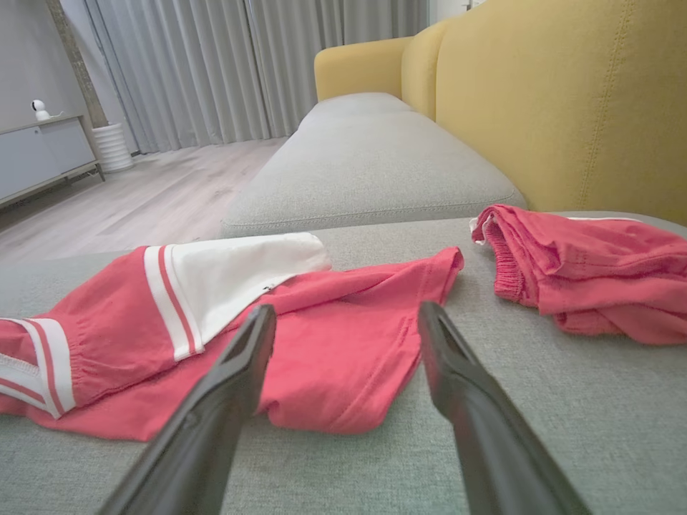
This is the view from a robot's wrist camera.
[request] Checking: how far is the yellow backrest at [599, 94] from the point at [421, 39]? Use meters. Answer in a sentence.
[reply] Measured in 3D, the distance from the yellow backrest at [599, 94] to the point at [421, 39] is 1.5 meters.
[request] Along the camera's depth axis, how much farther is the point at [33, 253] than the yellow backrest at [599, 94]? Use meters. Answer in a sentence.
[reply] The range offset of the point at [33, 253] beyond the yellow backrest at [599, 94] is 1.1 meters.
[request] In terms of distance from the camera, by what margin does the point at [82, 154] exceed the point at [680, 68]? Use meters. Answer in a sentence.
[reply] Relative to the point at [680, 68], the point at [82, 154] is further back by 2.2 meters.
